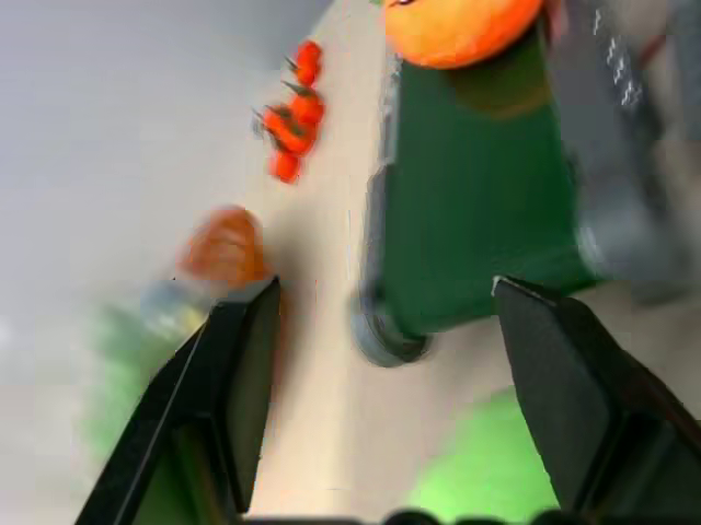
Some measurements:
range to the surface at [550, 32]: 15.2 centimetres
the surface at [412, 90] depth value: 21.7 centimetres
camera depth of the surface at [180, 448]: 6.0 centimetres
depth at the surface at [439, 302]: 14.7 centimetres
